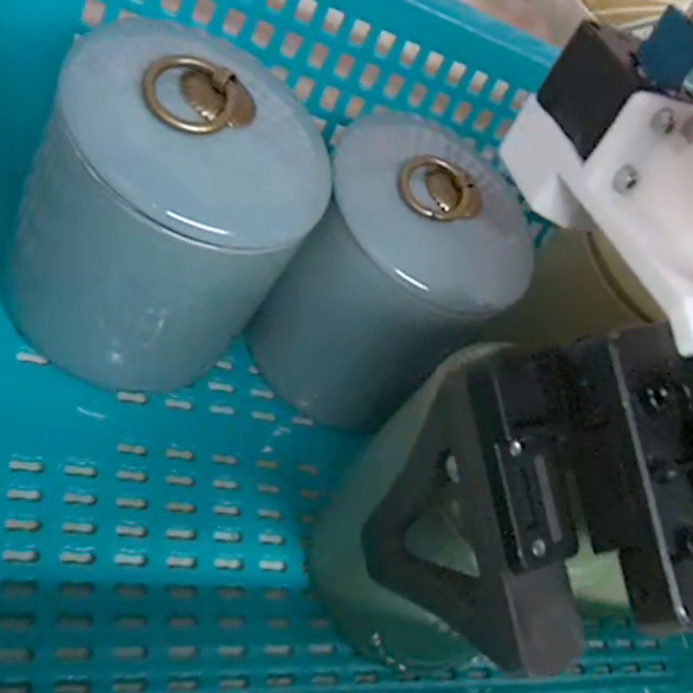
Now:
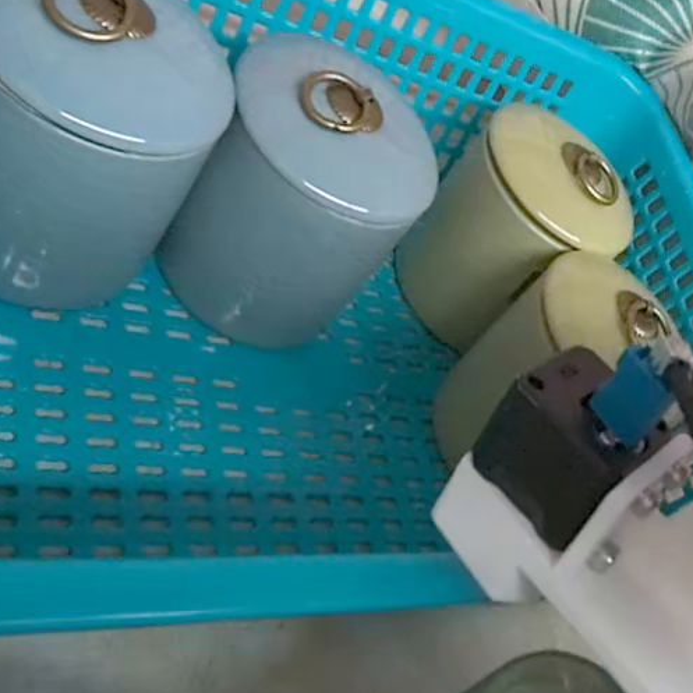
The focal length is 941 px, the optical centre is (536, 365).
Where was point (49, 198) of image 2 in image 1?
[140, 288]
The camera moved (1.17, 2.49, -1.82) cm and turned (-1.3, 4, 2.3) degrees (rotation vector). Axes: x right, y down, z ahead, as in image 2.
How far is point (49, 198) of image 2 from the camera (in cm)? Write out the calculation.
Same point in image 1: (140, 288)
Lens distortion: small, but non-square pixels can throw off triangulation
Depth by eye ≈ 28.2 cm
